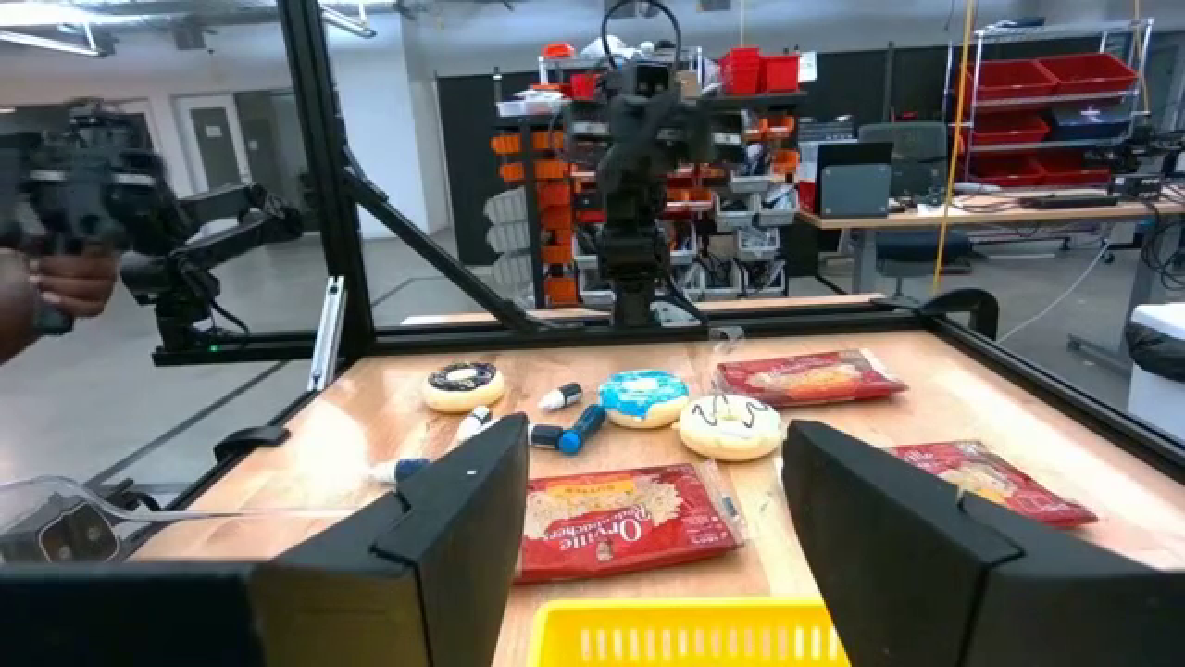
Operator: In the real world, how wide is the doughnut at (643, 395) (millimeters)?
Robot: 79 mm
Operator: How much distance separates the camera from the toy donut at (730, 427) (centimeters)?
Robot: 48.4 cm
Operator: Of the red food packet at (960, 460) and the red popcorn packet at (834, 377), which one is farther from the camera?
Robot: the red popcorn packet
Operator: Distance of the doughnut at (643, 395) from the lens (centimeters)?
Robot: 54.2 cm
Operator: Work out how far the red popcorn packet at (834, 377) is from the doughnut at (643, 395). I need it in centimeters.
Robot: 20.6 cm
